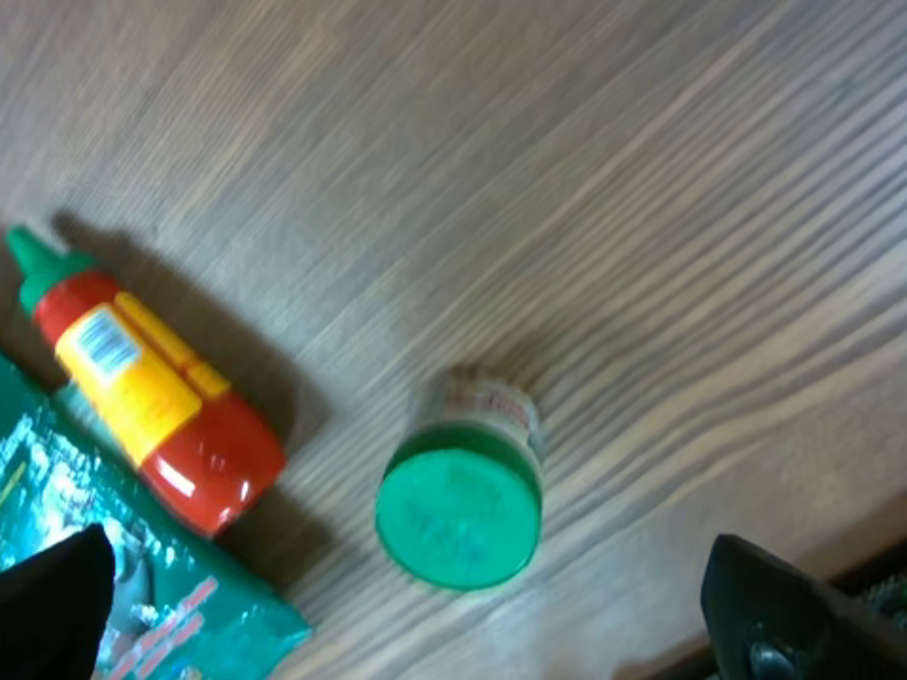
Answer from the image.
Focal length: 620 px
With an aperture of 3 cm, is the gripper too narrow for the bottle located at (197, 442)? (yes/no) Yes.
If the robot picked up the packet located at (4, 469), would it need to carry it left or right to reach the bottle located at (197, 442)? Right.
